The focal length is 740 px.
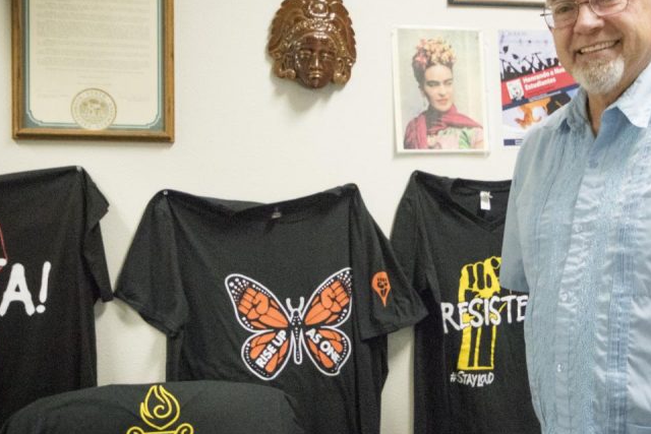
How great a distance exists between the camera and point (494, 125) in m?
2.28

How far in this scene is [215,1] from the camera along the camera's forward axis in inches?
83.6

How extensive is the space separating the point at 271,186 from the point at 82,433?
845 millimetres

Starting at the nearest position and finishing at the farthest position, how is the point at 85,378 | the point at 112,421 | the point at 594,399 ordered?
the point at 594,399, the point at 112,421, the point at 85,378

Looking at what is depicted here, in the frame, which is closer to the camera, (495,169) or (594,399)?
(594,399)

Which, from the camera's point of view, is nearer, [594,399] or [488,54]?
[594,399]

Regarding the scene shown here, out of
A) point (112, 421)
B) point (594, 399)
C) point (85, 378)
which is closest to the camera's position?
point (594, 399)

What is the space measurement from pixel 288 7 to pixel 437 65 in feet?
1.59

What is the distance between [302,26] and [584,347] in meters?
1.32

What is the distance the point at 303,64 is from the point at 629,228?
124 centimetres

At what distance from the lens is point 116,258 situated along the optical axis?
6.71 ft

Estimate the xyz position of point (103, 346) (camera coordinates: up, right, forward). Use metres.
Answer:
(-0.35, -0.59, 2.03)

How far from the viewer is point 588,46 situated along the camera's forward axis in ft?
3.91

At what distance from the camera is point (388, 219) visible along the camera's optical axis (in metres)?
2.20

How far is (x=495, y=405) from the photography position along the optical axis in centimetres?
215

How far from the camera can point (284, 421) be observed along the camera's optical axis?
1.69 meters

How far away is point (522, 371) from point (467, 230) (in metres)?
0.45

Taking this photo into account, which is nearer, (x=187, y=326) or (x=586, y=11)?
(x=586, y=11)

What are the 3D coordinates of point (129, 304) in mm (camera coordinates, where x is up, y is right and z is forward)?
(-230, -513, 1989)

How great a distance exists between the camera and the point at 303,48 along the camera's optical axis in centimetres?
210

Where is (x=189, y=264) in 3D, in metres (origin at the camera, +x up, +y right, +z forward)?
(-0.13, -0.37, 2.04)

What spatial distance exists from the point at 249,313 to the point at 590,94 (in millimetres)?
1152

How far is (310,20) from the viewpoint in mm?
2115
